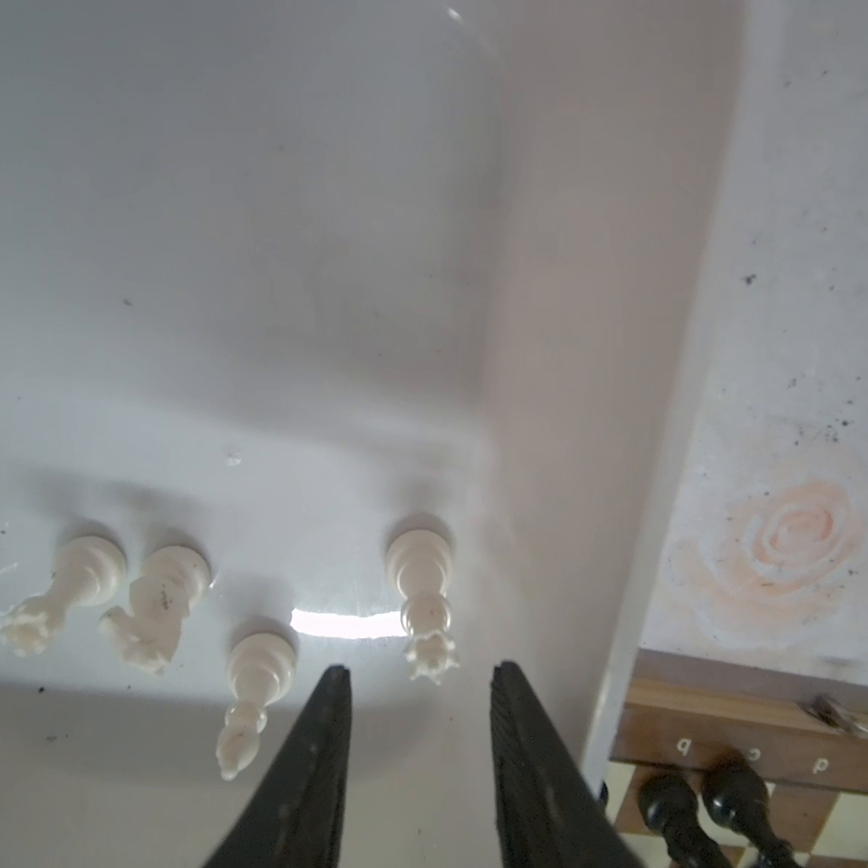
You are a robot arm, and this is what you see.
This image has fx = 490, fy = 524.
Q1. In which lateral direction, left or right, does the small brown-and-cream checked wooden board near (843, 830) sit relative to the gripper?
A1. right

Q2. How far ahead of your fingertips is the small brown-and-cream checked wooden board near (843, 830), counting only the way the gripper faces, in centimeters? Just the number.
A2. 2.8

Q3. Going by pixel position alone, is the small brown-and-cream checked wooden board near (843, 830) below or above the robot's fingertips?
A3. below

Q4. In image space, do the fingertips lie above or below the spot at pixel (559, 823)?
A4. above

